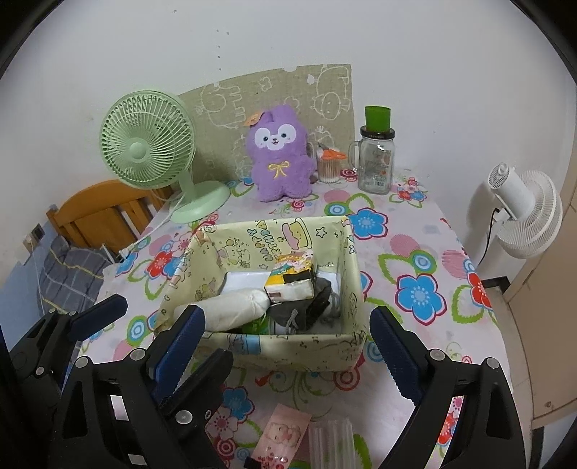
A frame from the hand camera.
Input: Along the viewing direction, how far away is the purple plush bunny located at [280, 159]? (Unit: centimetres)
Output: 43.5
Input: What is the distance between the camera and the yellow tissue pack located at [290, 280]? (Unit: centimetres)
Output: 22.8
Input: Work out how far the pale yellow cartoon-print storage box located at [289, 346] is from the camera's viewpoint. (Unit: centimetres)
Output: 15.8
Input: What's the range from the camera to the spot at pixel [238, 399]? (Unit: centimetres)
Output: 20.7
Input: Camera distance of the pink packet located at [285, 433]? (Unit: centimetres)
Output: 17.0
